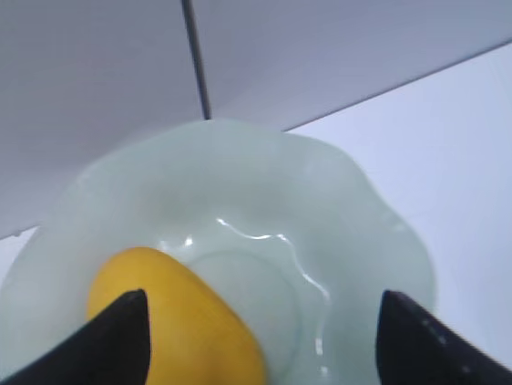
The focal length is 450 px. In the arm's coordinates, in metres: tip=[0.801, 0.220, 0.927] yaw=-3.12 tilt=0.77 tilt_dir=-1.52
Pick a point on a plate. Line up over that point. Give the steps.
Plate: at (272, 214)
Spot straight below the gripper: (264, 364)
Error right in the picture ≈ 0.006 m
Error up in the picture ≈ 0.088 m
Picture right, in the arm's axes = (cos(yaw), sin(yaw)) = (cos(-3.12), sin(-3.12)) = (-1.000, -0.022)
Picture up, in the arm's axes = (-sin(yaw), cos(yaw)) = (0.022, -1.000)
Move = error right × picture right + error up × picture up = 0.006 × (-1.000, -0.022) + 0.088 × (0.022, -1.000) = (-0.004, -0.088) m
New position = tip + move = (0.801, 0.220) + (-0.004, -0.088) = (0.797, 0.132) m
Distance to move = √((-0.004)² + (-0.088)²) = 0.088 m
Lined up before moving (within 0.02 m)? 0.088 ≥ 0.02, so no
